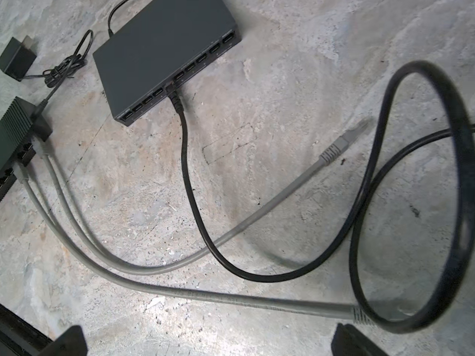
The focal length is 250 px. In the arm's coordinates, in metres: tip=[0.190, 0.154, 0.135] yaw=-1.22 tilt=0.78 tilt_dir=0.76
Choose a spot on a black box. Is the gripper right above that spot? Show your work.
Black box: at (182, 32)
Going straight down, the gripper lands at: (263, 293)
Gap right in the picture ≈ -0.067 m
Gap up in the picture ≈ 0.245 m
Picture right, in the arm's axes = (cos(yaw), sin(yaw)) = (cos(-1.22), sin(-1.22)) = (0.344, -0.939)
Picture up, in the arm's axes = (-sin(yaw), cos(yaw)) = (0.939, 0.344)
Move = gap right × picture right + gap up × picture up = -0.067 × (0.344, -0.939) + 0.245 × (0.939, 0.344) = (0.207, 0.147) m
New position = tip + move = (0.190, 0.154) + (0.207, 0.147) = (0.397, 0.301) m
Length of the move = √(0.207² + 0.147²) = 0.254 m
Lined up (within 0.02 m)? 0.254 ≥ 0.02, so no
